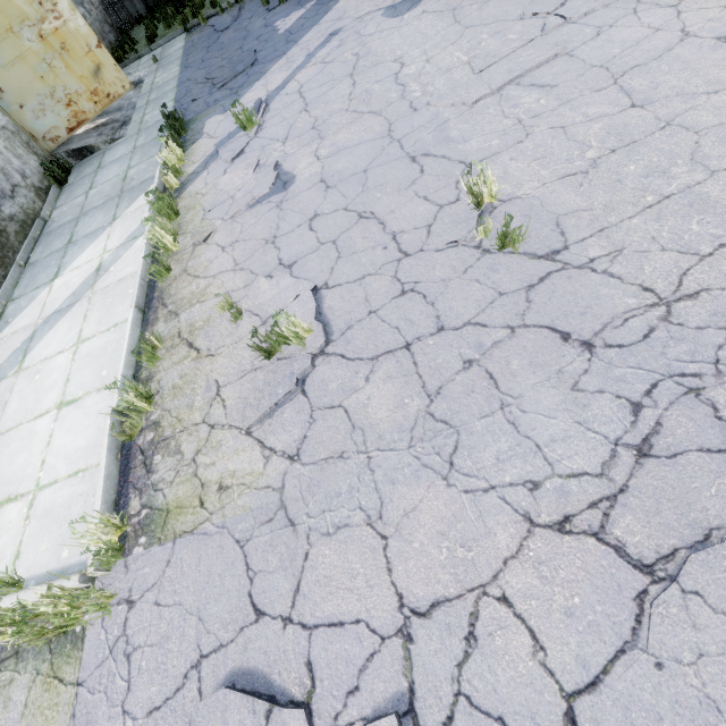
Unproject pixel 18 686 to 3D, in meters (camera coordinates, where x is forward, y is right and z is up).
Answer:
(2.71, -2.57, -2.42)

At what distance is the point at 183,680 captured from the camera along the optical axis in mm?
2367

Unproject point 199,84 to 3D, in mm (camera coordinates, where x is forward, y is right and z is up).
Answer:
(9336, -4216, 7162)

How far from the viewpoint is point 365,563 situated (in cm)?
237

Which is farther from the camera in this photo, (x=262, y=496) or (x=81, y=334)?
(x=81, y=334)

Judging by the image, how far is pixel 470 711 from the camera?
186 centimetres

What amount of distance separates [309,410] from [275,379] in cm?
51

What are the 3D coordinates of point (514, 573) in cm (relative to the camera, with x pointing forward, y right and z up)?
(209, 87, -121)

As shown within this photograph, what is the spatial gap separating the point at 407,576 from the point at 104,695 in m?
2.26

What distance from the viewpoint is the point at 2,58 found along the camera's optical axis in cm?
792

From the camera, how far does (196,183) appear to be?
247 inches

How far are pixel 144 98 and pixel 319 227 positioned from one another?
10262 mm

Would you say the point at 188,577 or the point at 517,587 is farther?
the point at 188,577

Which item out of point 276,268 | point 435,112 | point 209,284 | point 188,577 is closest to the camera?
point 188,577

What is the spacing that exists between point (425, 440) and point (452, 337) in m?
0.91

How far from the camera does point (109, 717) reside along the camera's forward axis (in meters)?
2.40

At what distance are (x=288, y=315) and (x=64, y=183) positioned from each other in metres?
9.19

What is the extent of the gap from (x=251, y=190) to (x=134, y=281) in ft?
7.12

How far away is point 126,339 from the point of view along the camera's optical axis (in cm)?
430

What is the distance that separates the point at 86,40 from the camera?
871 centimetres

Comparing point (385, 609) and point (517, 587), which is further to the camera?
point (385, 609)

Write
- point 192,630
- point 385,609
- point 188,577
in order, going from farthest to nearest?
point 188,577 → point 192,630 → point 385,609

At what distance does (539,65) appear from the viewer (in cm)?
465
